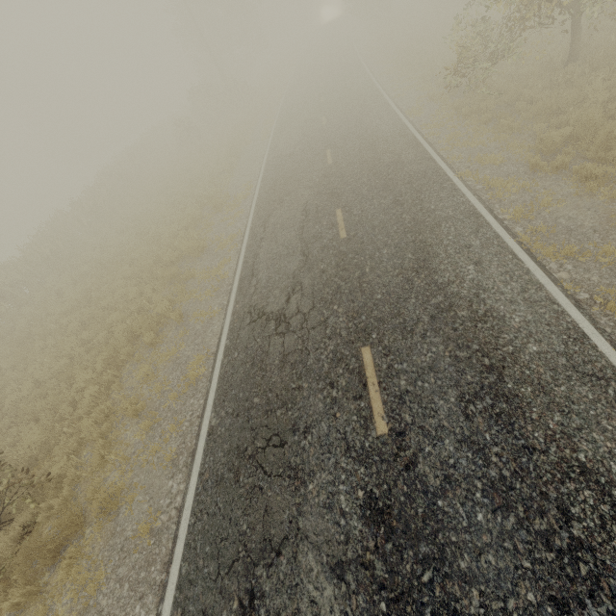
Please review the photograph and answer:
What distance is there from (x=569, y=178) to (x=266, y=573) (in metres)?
10.7

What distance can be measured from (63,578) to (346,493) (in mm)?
5369

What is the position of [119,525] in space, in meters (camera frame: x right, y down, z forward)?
(-3.58, 4.13, 5.87)

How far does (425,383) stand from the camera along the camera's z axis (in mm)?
5305

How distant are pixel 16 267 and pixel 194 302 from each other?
1404 centimetres

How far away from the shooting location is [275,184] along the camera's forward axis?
46.3 feet

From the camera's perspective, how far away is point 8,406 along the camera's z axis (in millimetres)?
9570

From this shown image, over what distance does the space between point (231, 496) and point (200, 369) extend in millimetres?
3335

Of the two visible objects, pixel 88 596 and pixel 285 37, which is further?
pixel 285 37

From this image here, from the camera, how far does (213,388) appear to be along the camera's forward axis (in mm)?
7141

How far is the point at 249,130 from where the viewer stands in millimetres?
22547

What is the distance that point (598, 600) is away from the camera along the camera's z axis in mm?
3166

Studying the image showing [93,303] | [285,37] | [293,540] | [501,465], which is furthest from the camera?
[285,37]

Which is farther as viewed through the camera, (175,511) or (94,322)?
(94,322)

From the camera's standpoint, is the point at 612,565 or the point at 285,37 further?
the point at 285,37

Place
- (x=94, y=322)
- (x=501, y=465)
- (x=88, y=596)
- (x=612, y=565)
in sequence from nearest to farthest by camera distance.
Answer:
(x=612, y=565)
(x=501, y=465)
(x=88, y=596)
(x=94, y=322)

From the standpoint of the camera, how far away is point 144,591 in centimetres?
493

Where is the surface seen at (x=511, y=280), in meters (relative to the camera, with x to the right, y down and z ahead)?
(4.09, -0.55, 6.19)

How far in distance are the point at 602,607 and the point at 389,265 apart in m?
6.18

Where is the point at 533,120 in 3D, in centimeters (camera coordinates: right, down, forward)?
(731, -606, 998)

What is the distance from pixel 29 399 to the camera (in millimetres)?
9406
